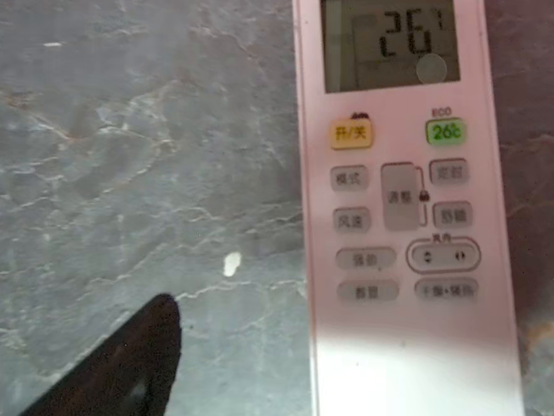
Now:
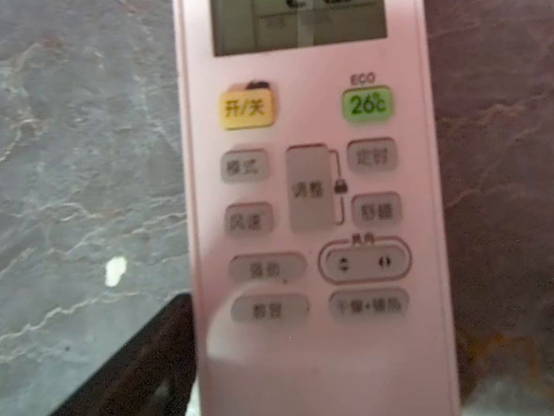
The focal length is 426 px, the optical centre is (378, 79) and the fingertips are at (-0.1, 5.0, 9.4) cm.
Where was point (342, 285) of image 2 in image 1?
[426, 274]
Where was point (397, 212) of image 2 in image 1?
[469, 217]
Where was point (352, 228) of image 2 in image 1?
[433, 229]
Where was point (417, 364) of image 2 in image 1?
[485, 339]
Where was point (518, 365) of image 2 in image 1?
out of view
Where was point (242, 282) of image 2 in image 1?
[346, 269]
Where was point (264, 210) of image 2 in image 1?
[364, 213]
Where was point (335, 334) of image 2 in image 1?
[419, 313]
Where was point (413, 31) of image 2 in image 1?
[481, 76]
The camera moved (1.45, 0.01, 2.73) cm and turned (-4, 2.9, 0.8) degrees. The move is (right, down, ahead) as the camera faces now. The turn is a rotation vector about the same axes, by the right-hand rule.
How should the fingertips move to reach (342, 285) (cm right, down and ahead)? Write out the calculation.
In image 1: (426, 274)
Lens distortion: small
Without the rotation = (426, 274) rotated by (4, -2.9, -0.8) degrees = (406, 238)
Shift in x = 406 − 342 = 64 px
Pixels from centre = 406 − 378 = 28 px
Depth = (focal length × move right − pixels from centre × move ahead) / shift = (426 × 1.45 − 28 × 2.73) / 64 = (617.7 − 76.44) / 64 = 541.26 / 64 = 8.5 cm
Right of the camera ≈ -0.7 cm
Down from the camera ≈ 3.9 cm
Offset = (right, down, depth) − fingertips = (-0.7, 3.9, 8.5) − (-0.1, 5.0, 9.4) = (-0.6, -1.1, -0.9) cm
Would closing now pinch that exact spot? maybe
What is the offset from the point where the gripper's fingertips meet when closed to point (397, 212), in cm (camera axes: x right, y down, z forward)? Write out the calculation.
In image 1: (469, 217)
Lens distortion: small
Without the rotation = (469, 217) rotated by (4, -2.9, -0.8) degrees = (447, 183)
Shift in x = 447 − 397 = 50 px
Pixels from centre = 447 − 378 = 69 px
Depth = (focal length × move right − pixels from centre × move ahead) / shift = (426 × 1.45 − 69 × 2.73) / 50 = (617.7 − 188.37) / 50 = 429.33 / 50 = 8.6 cm
Right of the camera ≈ 0.4 cm
Down from the camera ≈ 2.5 cm
Offset = (right, down, depth) − fingertips = (0.4, 2.5, 8.6) − (-0.1, 5.0, 9.4) = (0.5, -2.5, -0.8) cm
Would closing now pinch that exact spot? no
